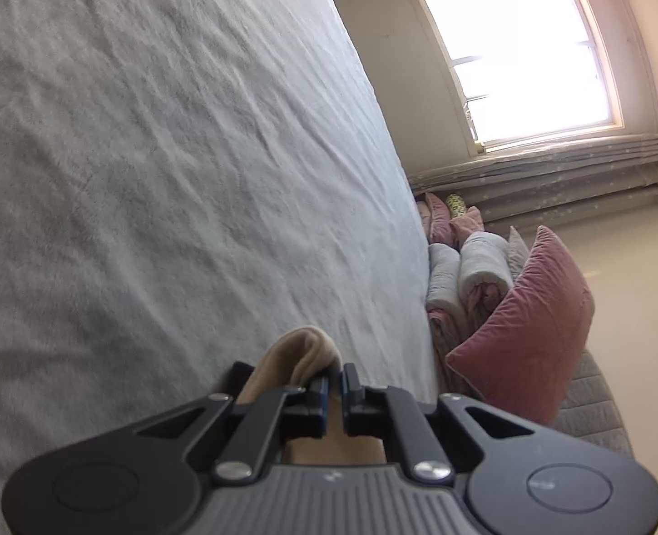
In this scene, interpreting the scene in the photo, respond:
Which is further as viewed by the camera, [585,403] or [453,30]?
[453,30]

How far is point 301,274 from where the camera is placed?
10.07 inches

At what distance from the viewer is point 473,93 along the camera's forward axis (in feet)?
6.845

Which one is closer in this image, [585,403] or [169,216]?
[169,216]

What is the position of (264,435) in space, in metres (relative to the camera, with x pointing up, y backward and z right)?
(-0.038, -0.070, -0.015)

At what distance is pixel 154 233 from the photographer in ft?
0.427

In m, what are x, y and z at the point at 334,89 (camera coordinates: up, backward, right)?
(0.317, -0.546, 0.009)

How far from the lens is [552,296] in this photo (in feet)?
2.646

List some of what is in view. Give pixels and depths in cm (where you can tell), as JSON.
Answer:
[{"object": "grey bed sheet", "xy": [177, 175], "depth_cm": 15.1}, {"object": "pink pillow", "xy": [523, 329], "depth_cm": 75.8}, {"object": "garment", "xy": [300, 350]}]

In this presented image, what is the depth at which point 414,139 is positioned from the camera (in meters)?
2.201

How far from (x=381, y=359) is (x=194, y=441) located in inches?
13.76

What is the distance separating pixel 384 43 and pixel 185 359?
2422 mm

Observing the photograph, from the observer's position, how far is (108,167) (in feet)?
0.365

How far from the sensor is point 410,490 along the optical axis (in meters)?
0.051

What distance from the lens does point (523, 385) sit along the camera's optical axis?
2.347 ft

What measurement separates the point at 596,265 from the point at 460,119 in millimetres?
1340

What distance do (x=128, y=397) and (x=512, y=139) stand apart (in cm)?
267.6

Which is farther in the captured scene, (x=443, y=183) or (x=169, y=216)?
(x=443, y=183)
